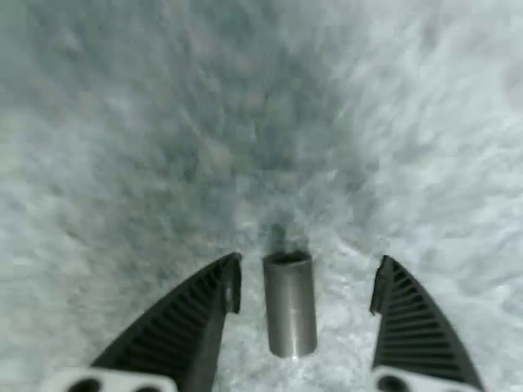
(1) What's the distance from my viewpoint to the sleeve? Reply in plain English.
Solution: The depth is 126 mm.
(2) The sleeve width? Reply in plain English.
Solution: I'd estimate 17 mm.
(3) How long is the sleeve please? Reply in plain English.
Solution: That's around 36 mm.
